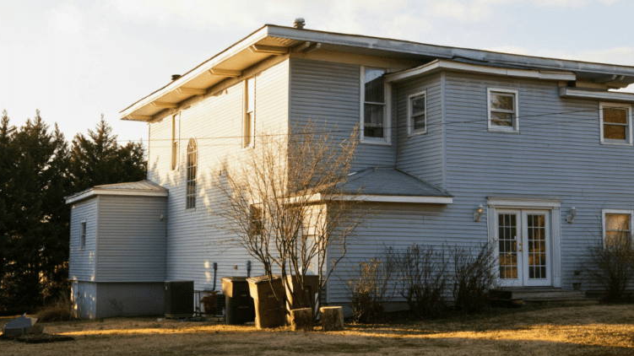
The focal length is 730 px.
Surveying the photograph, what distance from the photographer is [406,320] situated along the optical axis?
16011mm

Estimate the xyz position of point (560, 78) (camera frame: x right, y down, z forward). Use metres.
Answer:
(6.34, -2.59, 18.96)

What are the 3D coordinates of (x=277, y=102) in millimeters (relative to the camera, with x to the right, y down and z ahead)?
(-1033, -1967, 18885)

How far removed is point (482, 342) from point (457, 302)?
14.7ft

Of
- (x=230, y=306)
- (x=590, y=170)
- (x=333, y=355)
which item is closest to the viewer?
(x=333, y=355)

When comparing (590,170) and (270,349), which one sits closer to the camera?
(270,349)

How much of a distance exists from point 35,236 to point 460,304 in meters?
21.5

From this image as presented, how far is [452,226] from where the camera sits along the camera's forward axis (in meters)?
17.8

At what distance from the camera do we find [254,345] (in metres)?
12.2

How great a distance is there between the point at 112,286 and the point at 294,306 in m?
11.4

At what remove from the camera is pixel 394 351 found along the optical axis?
11.1 m

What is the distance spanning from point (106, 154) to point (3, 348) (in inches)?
1040

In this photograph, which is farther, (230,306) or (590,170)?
(590,170)

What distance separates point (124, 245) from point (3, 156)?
36.0ft

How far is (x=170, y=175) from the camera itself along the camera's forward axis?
26232 mm

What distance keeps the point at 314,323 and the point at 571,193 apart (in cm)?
828

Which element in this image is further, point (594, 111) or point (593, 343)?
point (594, 111)

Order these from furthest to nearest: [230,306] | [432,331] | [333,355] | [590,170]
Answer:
[590,170], [230,306], [432,331], [333,355]

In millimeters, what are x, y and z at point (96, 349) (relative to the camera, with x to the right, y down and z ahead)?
(-3801, 2963, 12506)

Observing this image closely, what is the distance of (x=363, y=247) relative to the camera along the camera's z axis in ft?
55.5

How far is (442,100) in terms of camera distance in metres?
18.1

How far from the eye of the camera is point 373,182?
17.5 m

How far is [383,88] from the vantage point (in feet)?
64.0
